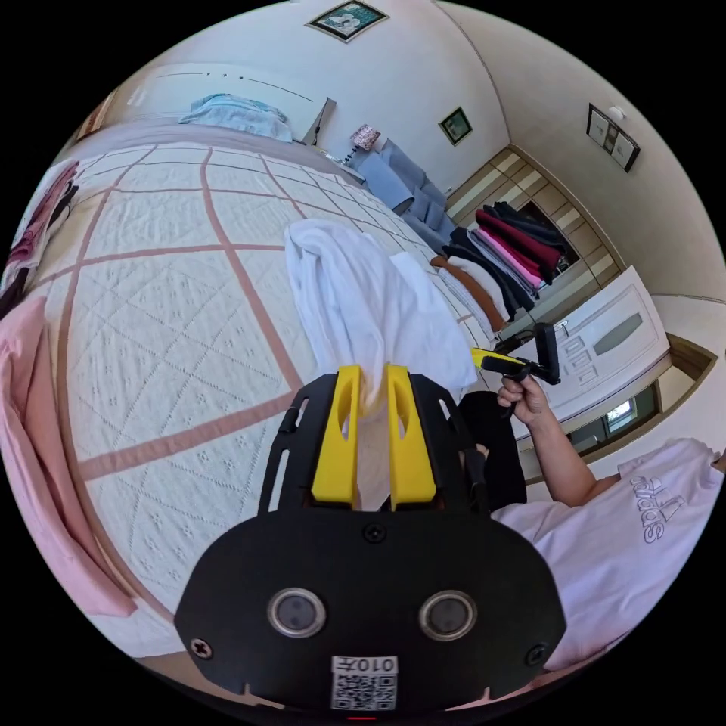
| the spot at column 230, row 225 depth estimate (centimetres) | 23.0 |
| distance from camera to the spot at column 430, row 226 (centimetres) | 289.4 |
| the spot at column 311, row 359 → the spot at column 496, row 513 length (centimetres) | 42.9 |
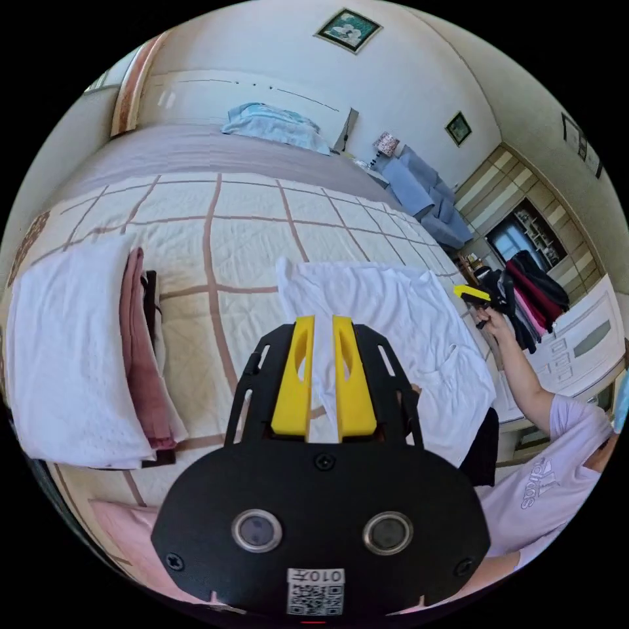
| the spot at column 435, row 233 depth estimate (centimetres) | 208.0 |
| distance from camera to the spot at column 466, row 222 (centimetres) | 277.6 |
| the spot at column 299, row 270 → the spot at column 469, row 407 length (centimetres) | 59.6 |
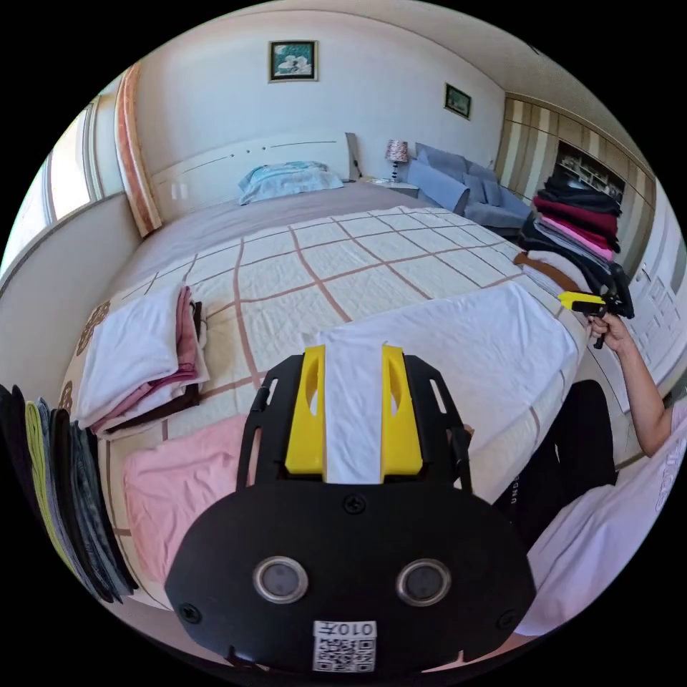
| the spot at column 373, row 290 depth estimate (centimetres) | 45.9 |
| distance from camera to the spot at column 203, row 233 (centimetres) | 82.8 |
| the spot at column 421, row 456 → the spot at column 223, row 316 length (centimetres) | 47.5 |
